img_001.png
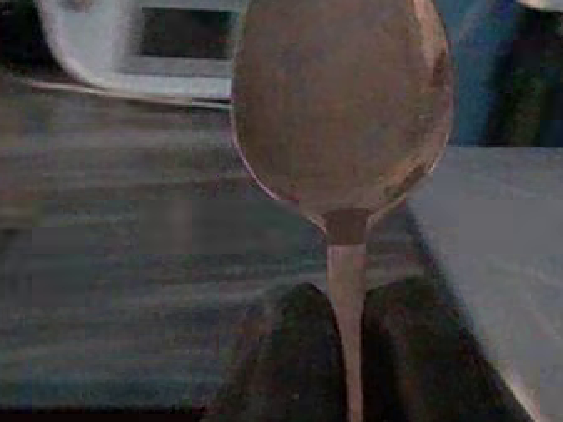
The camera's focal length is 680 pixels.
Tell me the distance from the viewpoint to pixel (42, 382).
27.1 centimetres
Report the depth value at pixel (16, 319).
30.4 centimetres
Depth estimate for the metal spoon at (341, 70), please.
11.8 centimetres
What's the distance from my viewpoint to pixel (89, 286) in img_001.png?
33.3 centimetres
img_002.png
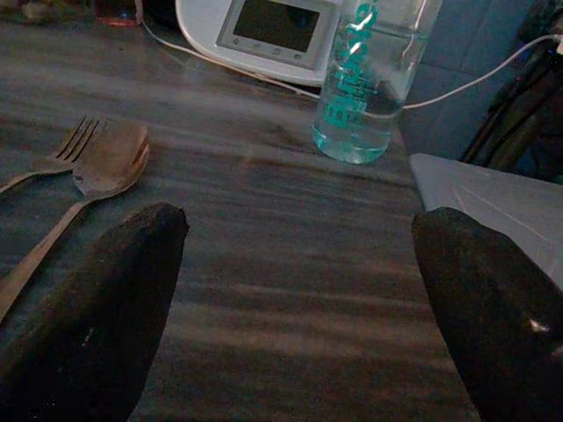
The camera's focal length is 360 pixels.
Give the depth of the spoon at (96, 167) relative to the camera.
20.2 centimetres
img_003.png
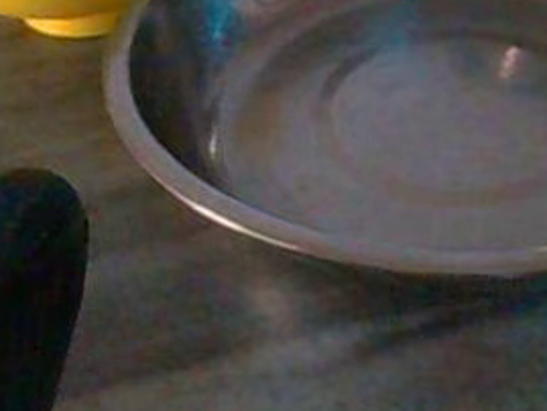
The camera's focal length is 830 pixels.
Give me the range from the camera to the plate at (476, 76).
20.9 centimetres
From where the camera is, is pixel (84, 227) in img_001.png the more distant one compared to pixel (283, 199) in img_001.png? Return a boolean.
True
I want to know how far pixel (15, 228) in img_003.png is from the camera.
8.3 centimetres
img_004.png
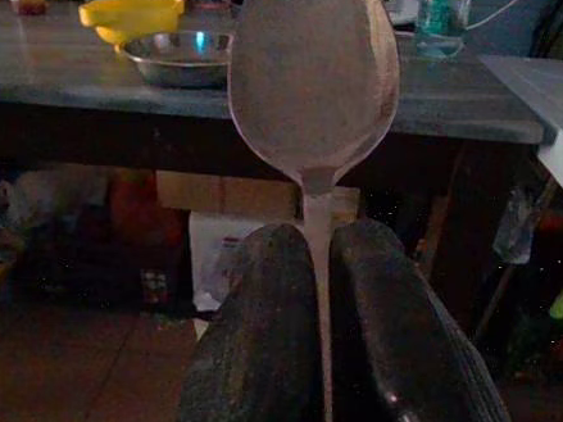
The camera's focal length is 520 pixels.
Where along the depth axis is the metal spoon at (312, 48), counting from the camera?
12.0 centimetres
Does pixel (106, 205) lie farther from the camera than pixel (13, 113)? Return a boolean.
True
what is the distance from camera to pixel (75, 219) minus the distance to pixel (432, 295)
113.3 centimetres
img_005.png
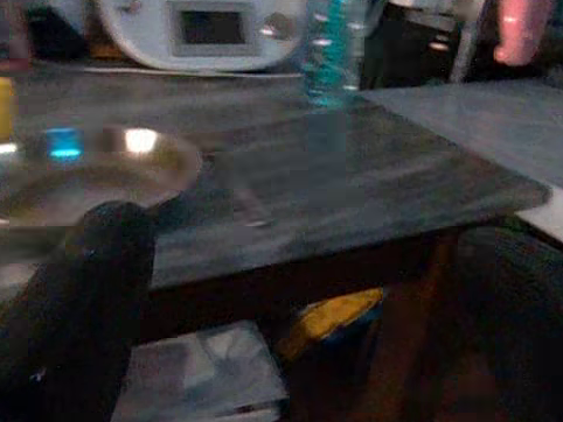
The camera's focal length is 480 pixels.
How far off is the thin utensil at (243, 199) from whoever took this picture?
34.0 centimetres
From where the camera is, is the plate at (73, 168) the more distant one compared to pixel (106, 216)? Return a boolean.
True
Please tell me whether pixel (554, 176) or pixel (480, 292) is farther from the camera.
Pixel (554, 176)
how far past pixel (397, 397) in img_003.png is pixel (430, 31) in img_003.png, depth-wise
7.8 centimetres
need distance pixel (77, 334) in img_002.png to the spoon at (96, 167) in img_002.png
17.1 centimetres
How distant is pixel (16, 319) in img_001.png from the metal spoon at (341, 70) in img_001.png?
23.9 centimetres
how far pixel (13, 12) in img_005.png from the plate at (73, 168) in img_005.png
42.2 centimetres
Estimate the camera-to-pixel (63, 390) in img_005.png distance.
6.2 centimetres
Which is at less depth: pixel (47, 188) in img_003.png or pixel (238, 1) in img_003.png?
Pixel (47, 188) in img_003.png
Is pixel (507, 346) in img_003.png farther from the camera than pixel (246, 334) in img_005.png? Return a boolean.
False
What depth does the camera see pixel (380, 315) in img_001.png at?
8.2 centimetres
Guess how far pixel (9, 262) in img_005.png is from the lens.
25.8 centimetres
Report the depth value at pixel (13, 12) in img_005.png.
62.7 centimetres
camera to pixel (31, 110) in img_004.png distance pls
52.7 centimetres
